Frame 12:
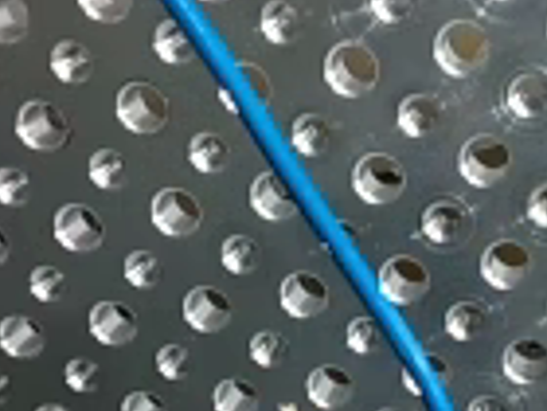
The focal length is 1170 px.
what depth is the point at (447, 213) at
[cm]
Approximately 21.6 centimeters.
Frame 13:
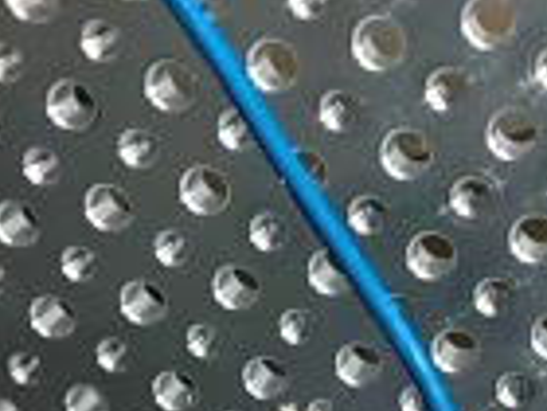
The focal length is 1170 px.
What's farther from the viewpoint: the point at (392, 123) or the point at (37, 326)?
The farther one is the point at (37, 326).
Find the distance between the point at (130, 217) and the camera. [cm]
Its depth is about 23.6 centimeters.
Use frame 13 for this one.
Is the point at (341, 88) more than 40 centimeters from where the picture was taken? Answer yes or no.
no
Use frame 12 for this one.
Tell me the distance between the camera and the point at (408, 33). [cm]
Around 20.6 centimeters.
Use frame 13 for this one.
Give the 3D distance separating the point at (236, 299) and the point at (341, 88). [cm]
4.9 centimeters or so.
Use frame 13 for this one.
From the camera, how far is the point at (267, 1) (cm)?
Estimated at 21.4 centimeters.
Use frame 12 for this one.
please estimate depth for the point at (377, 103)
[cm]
I'd say 21.1 centimeters.
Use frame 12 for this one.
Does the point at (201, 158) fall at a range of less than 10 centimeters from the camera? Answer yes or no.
no
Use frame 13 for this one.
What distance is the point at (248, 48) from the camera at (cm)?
Depth: 21.8 centimeters.
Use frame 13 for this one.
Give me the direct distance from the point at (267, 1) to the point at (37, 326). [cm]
Roughly 8.5 centimeters in a straight line.
